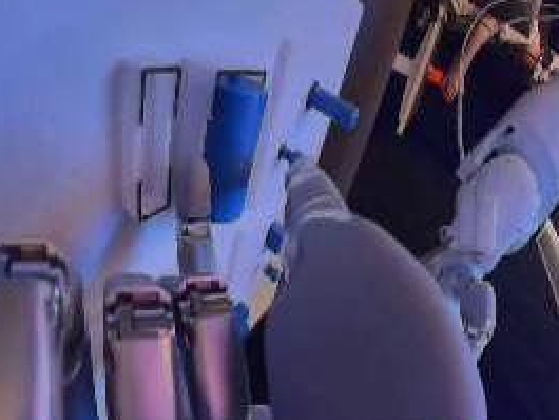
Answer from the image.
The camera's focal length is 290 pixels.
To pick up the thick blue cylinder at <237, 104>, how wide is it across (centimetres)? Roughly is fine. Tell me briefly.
To fit around the thick blue cylinder at <237, 104>, the fingers should spread 2 centimetres.

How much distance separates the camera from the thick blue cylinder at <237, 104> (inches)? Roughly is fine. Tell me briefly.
The z-distance from the camera to the thick blue cylinder at <237, 104> is 5 inches.

